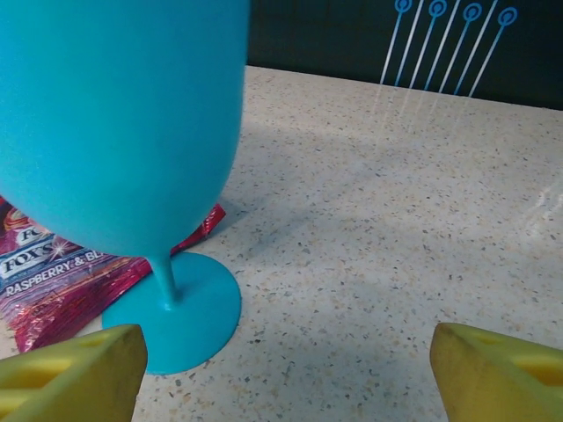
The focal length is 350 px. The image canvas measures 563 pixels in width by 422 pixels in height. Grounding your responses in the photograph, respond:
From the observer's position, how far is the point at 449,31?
0.38 metres

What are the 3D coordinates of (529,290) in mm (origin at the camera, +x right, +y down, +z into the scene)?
(158, 49, 218)

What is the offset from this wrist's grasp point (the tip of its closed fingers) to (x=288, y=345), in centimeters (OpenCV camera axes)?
(0.1, 3.5, 8.9)

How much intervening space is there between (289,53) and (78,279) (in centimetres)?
36.1

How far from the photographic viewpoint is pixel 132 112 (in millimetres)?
69

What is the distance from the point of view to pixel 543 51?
381mm

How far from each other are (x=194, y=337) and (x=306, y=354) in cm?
5.9

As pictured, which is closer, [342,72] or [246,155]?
[246,155]

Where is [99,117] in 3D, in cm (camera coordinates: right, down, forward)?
(-3.6, -1.9, 6.7)

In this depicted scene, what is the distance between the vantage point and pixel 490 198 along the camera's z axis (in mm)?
282

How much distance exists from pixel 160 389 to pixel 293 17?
39.7cm

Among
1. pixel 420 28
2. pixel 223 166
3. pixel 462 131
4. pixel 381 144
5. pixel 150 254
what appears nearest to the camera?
pixel 223 166

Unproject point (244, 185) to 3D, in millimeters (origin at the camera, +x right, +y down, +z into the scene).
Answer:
(-30, -22, 270)

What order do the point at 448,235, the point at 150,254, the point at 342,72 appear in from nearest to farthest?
1. the point at 150,254
2. the point at 448,235
3. the point at 342,72

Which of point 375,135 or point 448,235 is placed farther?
point 375,135

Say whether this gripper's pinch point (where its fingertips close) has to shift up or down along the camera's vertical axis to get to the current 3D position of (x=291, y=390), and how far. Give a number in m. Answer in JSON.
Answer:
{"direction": "down", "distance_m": 0.051}

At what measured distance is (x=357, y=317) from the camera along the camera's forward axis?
197 mm

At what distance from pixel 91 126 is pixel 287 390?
14.8 centimetres

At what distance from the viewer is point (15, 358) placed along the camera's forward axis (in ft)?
0.24

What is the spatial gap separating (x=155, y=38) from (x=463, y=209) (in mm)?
266

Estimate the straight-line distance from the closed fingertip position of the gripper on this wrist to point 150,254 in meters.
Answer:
0.06

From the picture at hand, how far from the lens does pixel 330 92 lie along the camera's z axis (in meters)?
0.40

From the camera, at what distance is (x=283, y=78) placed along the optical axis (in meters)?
0.41

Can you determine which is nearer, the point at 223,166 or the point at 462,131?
the point at 223,166

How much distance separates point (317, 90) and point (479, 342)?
363mm

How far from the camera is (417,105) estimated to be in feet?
1.29

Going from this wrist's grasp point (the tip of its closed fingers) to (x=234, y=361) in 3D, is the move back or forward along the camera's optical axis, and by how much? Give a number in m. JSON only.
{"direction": "forward", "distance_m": 0.081}
